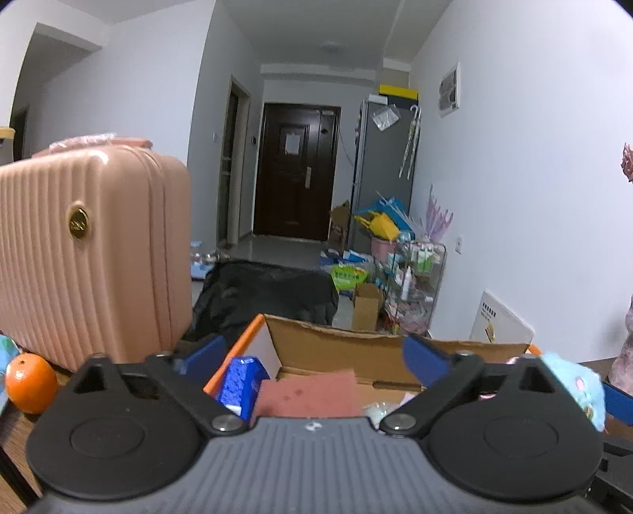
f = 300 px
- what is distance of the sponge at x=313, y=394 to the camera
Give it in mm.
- around 184mm
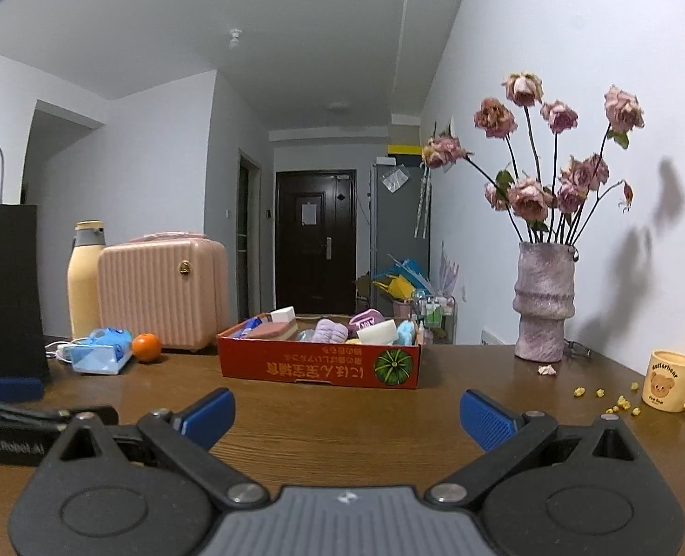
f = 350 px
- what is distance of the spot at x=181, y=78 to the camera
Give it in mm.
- around 2710mm
